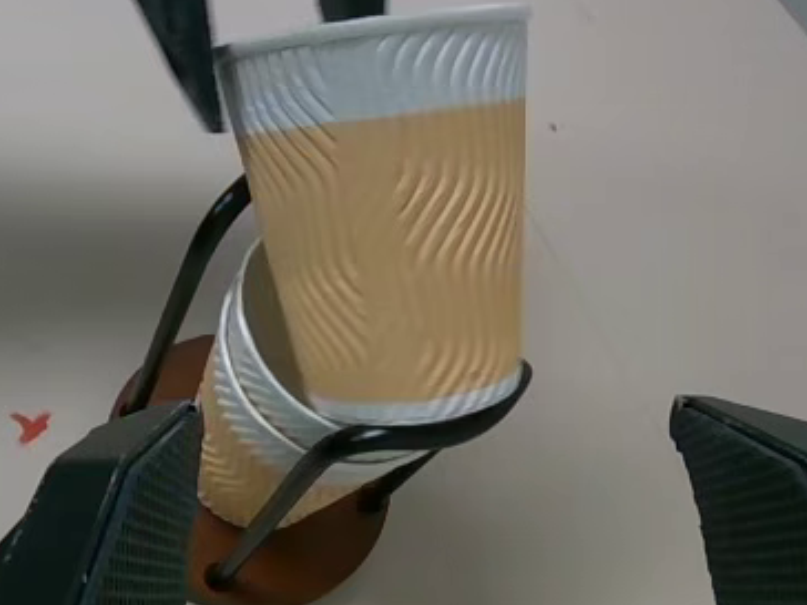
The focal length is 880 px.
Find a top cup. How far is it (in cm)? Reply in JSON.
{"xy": [380, 125], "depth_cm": 17.6}
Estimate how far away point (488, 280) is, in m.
0.198
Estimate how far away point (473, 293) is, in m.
0.197
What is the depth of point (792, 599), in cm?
7.9
